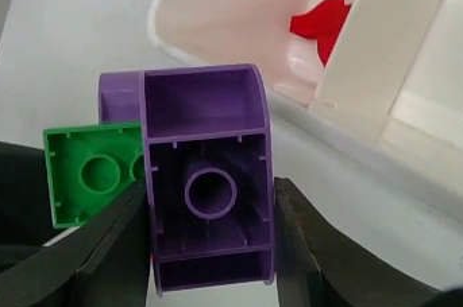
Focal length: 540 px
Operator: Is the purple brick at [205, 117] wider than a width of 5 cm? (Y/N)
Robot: N
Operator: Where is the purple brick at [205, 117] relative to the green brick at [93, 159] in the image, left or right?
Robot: right
